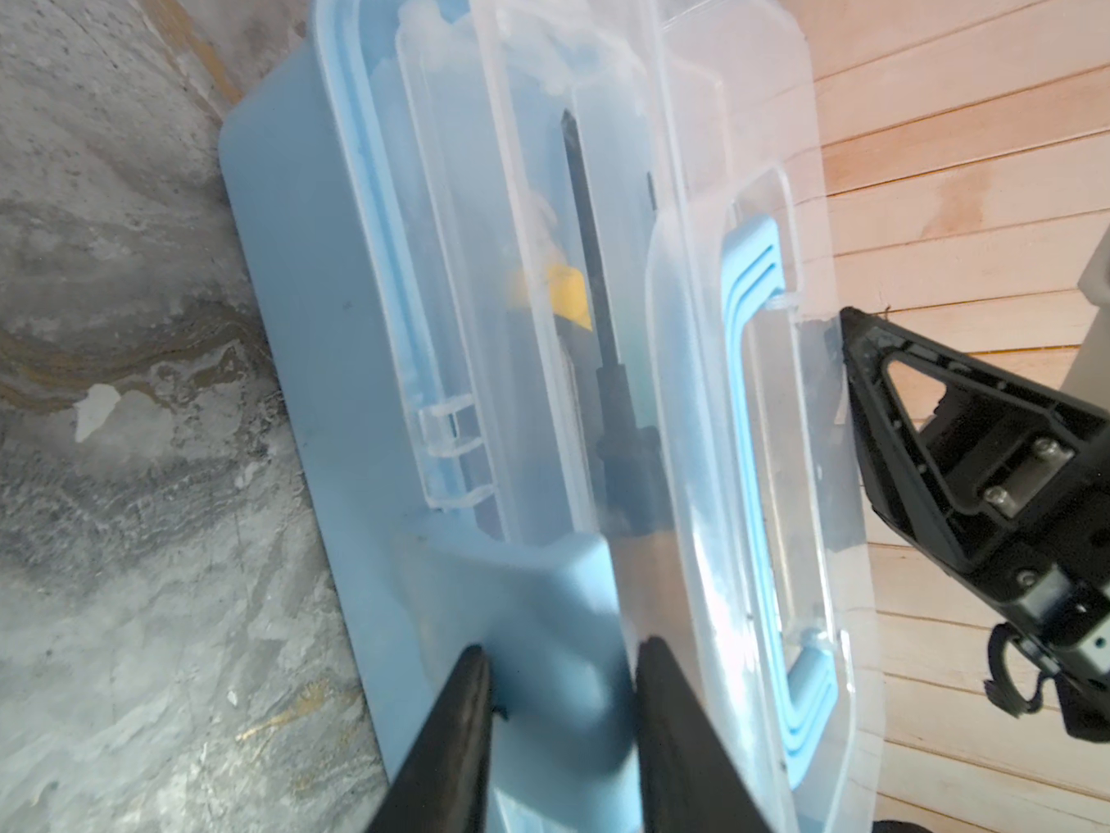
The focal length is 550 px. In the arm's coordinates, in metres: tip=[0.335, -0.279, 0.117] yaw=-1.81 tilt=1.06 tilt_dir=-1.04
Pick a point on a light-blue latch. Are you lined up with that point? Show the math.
Light-blue latch: at (540, 616)
Spot straight below the gripper: (262, 595)
Offset right in the picture ≈ -0.012 m, after correcting for the viewing angle (in raw pixels, the point is right of the landing spot)
Offset up in the picture ≈ 0.011 m, after correcting for the viewing angle (in raw pixels, the point is below the landing spot)
Picture right, in the arm's axes = (cos(yaw), sin(yaw)) = (cos(-1.81), sin(-1.81)) = (-0.237, -0.972)
Picture up, in the arm's axes = (-sin(yaw), cos(yaw)) = (0.972, -0.237)
Move = offset right · picture right + offset up · picture up = -0.012 · (-0.237, -0.972) + 0.011 · (0.972, -0.237) = (0.014, 0.009) m
New position = tip + move = (0.335, -0.279) + (0.014, 0.009) = (0.349, -0.270) m
Distance to move = √(0.014² + 0.009²) = 0.017 m
Lined up (within 0.02 m)? 0.017 < 0.02, so yes
